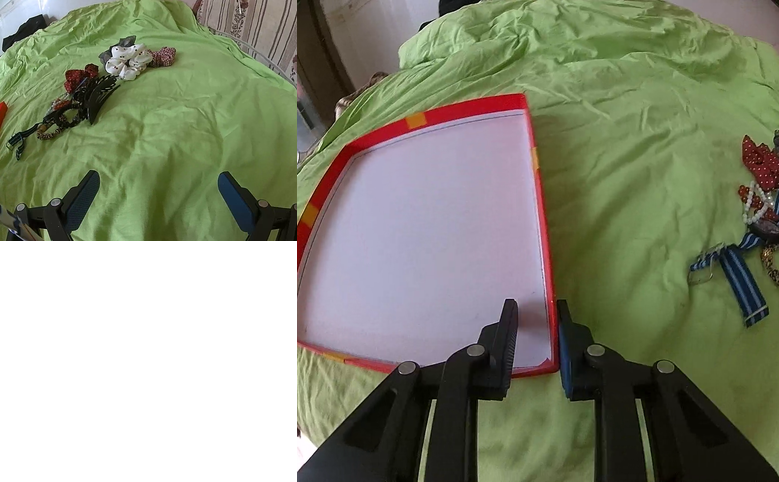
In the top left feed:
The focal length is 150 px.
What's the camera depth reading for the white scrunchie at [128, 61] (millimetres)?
264

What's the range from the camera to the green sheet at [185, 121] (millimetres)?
190

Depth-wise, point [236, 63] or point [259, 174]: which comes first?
point [259, 174]

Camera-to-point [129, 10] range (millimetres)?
463

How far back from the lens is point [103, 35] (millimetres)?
478

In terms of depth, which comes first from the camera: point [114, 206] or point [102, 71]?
point [114, 206]

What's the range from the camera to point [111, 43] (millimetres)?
466

